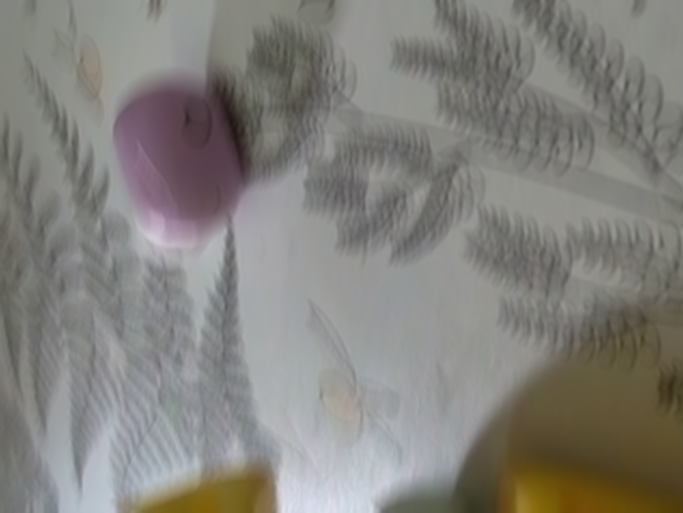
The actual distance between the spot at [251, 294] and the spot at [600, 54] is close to 7 cm.
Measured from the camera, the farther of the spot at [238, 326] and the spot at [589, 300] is the spot at [238, 326].
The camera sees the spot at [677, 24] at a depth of 7 cm.
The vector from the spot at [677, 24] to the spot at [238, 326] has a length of 8 cm.
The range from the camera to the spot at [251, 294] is 13 cm.
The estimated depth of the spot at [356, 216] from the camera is 10 cm.
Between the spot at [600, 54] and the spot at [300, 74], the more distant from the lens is the spot at [300, 74].
